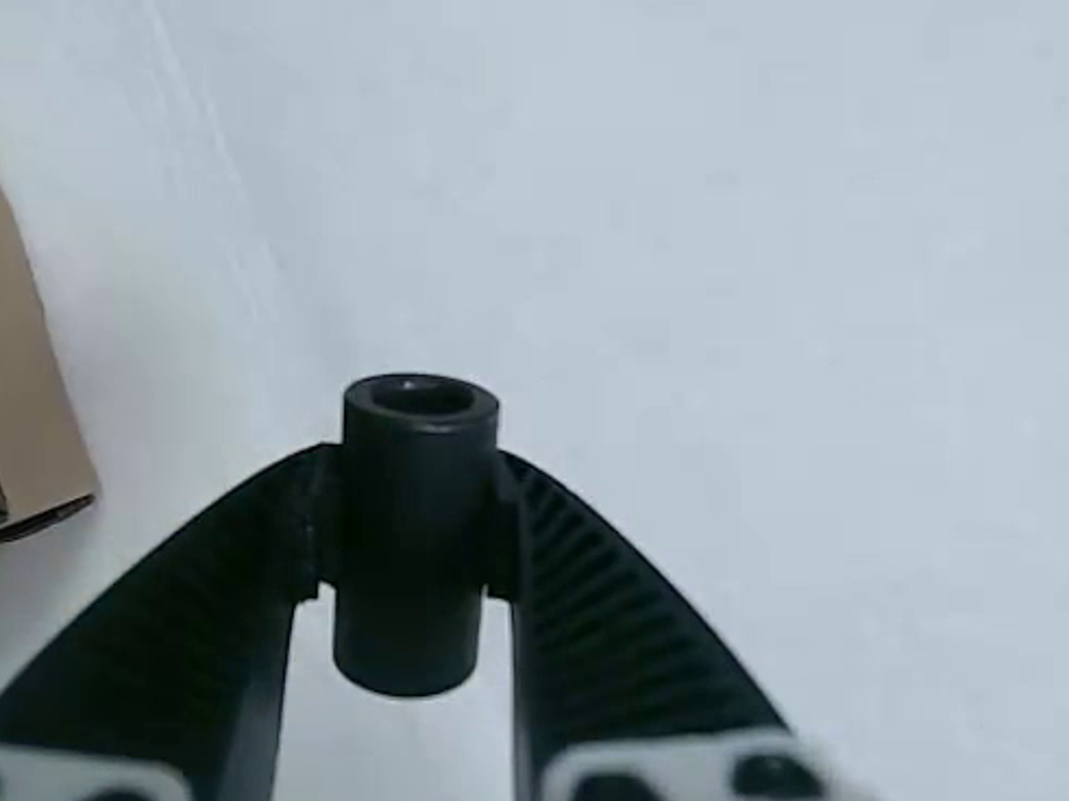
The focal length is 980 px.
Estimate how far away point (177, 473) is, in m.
0.256
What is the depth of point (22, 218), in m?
0.260
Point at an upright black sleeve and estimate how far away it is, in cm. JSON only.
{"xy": [416, 523], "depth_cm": 12.7}
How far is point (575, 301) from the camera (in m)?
0.252
